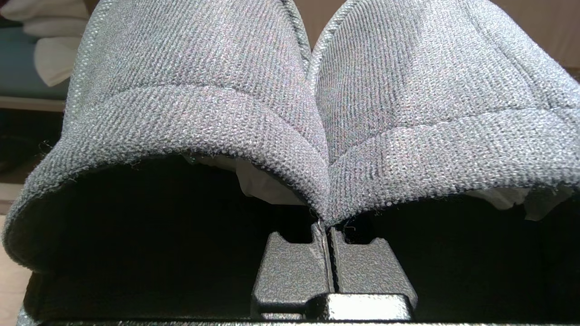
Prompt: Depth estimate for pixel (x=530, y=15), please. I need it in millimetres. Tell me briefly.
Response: From where the picture was taken, pixel (x=530, y=15) is about 529 mm away.

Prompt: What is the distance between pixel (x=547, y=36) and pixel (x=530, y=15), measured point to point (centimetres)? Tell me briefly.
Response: A straight line from pixel (x=547, y=36) to pixel (x=530, y=15) would be 6.1 cm long.

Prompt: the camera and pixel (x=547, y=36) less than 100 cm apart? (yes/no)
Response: yes

